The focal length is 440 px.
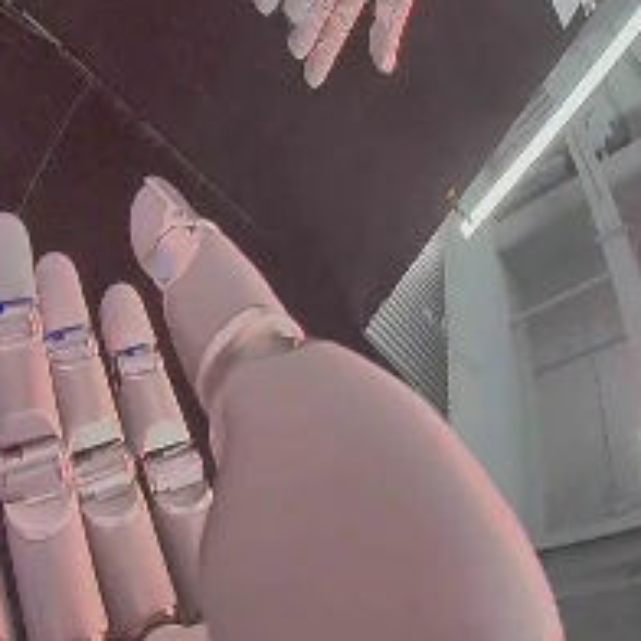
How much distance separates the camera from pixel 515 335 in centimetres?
278.4

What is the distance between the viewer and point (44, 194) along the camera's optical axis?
28.69 inches

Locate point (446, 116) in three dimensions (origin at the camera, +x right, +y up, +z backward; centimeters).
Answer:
(33.7, 43.1, -111.2)

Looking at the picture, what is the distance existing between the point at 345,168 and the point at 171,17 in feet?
1.667

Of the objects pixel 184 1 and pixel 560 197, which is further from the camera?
pixel 560 197

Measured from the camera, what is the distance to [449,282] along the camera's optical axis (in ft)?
6.984

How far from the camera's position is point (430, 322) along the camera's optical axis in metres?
1.853

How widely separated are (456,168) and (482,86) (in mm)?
194

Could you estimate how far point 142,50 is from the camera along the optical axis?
0.862 metres

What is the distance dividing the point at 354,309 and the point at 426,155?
1.323ft

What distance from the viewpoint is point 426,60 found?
3.411ft

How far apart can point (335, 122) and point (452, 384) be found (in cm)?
115.1

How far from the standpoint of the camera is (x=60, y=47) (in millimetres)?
802

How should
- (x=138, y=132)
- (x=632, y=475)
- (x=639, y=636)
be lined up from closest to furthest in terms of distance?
(x=138, y=132) → (x=639, y=636) → (x=632, y=475)

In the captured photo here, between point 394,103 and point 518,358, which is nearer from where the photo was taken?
point 394,103

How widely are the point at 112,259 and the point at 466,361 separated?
167.0 centimetres

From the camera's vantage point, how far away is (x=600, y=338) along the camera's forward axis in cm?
255.2

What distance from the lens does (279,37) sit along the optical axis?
0.934m

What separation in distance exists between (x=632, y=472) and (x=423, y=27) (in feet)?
7.403

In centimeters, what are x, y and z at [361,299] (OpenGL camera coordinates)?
(11.8, 5.0, -128.3)

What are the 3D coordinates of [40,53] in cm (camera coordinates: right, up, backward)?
(-58.6, 47.5, -77.0)

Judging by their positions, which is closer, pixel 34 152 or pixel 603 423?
pixel 34 152

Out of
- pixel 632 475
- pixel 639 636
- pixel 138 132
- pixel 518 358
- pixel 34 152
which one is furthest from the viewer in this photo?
pixel 518 358
